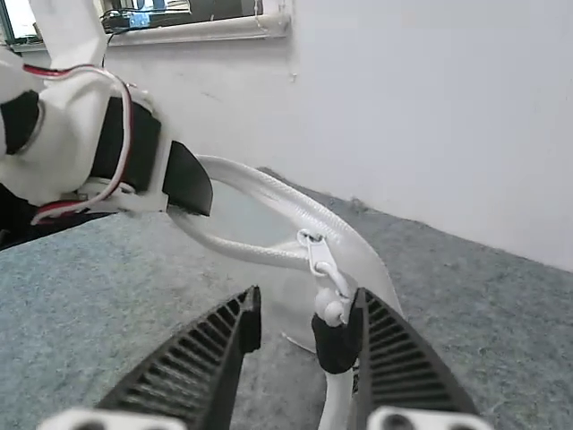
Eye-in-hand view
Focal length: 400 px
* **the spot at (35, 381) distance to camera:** 14.1 inches
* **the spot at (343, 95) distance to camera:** 26.3 inches
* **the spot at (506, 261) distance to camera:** 20.0 inches
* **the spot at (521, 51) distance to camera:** 18.1 inches
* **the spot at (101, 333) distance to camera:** 15.8 inches
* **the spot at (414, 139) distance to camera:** 23.7 inches
